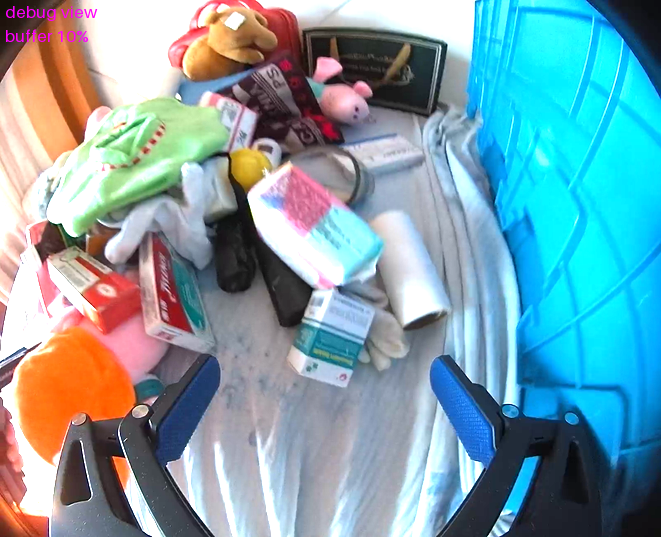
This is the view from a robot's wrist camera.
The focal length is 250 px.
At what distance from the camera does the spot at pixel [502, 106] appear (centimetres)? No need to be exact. 14 cm.
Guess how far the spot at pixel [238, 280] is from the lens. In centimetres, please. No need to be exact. 21 cm.
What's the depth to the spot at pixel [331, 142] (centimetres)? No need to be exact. 31 cm.
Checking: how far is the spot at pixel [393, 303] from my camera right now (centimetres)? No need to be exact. 19 cm.
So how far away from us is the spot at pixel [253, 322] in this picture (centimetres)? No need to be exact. 21 cm.
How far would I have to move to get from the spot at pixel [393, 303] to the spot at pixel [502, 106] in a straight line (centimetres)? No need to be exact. 21 cm.
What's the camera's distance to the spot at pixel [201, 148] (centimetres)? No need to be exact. 17 cm.
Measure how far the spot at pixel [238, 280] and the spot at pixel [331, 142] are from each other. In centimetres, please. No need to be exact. 23 cm.
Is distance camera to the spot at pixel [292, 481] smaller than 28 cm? Yes.
